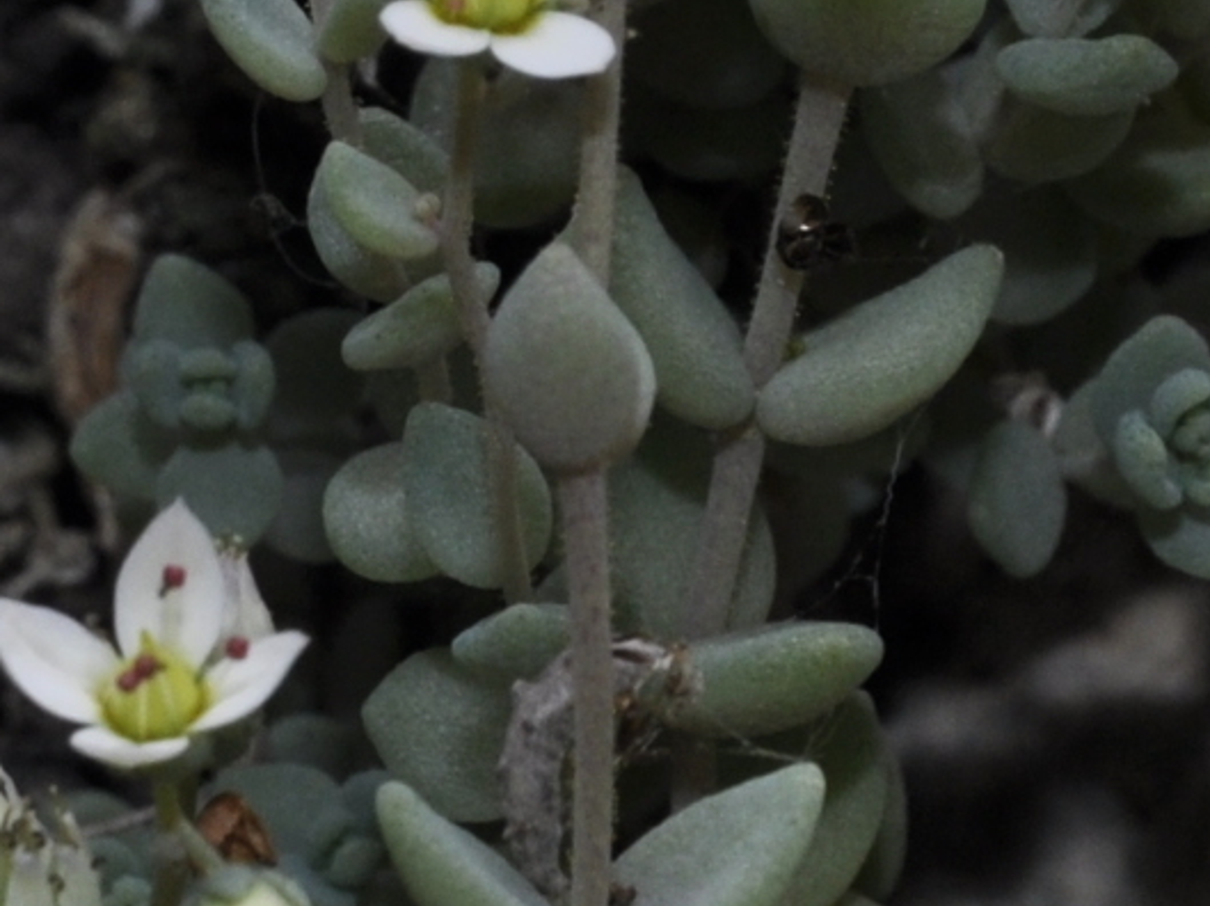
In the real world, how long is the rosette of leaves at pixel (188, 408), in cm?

1 cm

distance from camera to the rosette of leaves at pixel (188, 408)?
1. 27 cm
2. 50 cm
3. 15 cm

3

